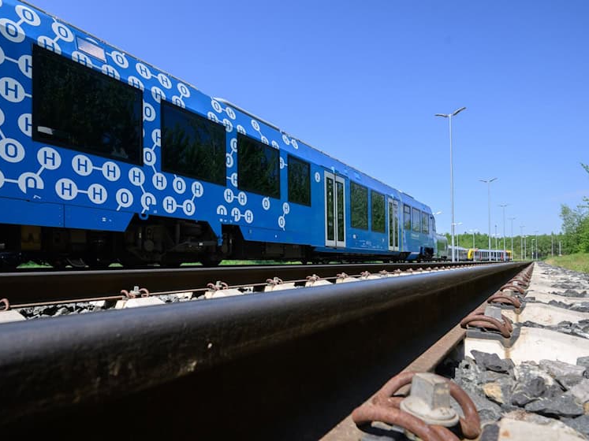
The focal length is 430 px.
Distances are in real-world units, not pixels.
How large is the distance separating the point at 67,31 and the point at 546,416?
586 centimetres

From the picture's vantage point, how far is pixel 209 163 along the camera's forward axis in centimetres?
700

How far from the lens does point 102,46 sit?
5.55m

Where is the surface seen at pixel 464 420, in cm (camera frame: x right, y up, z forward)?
(49, -58, 124)

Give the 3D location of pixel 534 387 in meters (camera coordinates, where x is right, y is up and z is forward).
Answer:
(0.93, -0.65, 1.68)

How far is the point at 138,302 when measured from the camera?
10.1 feet

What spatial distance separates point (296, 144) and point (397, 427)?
9.30 m

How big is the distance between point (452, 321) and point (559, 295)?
3503 millimetres

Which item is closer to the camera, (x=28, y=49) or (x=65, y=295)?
(x=65, y=295)

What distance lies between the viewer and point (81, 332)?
1.97 feet

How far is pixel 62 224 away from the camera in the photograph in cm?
469

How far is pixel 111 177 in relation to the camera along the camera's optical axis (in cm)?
533

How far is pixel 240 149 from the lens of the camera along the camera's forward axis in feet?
26.0

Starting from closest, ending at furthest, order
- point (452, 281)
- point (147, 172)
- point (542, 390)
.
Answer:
1. point (542, 390)
2. point (452, 281)
3. point (147, 172)

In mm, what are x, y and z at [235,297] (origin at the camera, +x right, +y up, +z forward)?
(-149, -193, 1073)

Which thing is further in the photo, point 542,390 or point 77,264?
point 77,264

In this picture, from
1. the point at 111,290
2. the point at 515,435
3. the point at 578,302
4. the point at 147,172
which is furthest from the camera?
the point at 147,172

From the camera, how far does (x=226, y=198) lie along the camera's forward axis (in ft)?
24.2

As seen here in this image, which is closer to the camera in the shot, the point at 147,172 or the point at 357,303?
the point at 357,303

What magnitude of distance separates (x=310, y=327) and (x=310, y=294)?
96mm

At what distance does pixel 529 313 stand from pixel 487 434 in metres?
2.58

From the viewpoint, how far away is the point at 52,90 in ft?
15.7

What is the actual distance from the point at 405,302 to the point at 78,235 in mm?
4621
